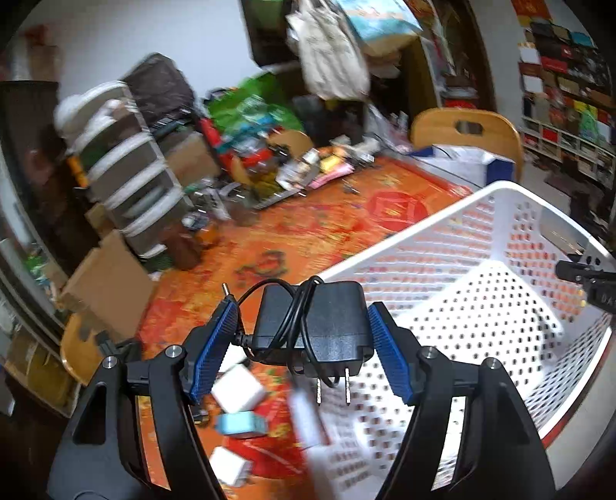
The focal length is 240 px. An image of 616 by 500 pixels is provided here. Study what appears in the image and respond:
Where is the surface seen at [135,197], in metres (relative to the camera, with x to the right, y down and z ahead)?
(-0.492, -0.136, 0.564)

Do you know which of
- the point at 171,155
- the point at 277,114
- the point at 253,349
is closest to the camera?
the point at 253,349

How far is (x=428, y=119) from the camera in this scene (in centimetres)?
65.2

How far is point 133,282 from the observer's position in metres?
0.493

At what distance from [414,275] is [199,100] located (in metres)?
1.434

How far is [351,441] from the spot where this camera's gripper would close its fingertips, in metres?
0.153

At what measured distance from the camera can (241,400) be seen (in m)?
0.240

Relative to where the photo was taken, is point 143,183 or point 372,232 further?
point 143,183

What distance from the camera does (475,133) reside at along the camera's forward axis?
1.853ft

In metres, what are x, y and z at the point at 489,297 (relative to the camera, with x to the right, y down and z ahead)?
(0.246, 0.071, 0.231)

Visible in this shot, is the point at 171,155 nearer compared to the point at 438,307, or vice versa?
the point at 438,307

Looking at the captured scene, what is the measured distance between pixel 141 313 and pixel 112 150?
18.15 inches

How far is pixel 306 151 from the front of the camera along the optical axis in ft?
3.423

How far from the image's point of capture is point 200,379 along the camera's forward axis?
0.063 metres

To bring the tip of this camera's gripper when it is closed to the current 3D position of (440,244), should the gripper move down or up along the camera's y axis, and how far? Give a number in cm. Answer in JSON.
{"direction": "up", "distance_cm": 3.4}

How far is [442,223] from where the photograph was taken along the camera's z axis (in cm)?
21.9

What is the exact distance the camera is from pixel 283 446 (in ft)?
0.675

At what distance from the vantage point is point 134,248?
0.620m

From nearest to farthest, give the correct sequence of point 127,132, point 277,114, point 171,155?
1. point 127,132
2. point 171,155
3. point 277,114

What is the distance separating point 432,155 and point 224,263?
737 mm

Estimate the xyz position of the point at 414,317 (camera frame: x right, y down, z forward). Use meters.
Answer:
(0.144, 0.095, 0.269)

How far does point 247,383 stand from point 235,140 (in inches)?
42.09

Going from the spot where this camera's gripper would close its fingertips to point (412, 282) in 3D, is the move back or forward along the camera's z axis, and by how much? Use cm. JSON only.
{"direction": "forward", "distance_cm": 11.8}

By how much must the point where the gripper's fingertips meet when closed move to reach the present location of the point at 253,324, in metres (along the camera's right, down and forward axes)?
(-0.081, 0.102, 0.250)

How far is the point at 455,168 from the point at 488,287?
17.25 inches

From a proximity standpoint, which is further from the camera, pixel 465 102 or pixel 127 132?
pixel 465 102

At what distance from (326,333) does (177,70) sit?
1.313m
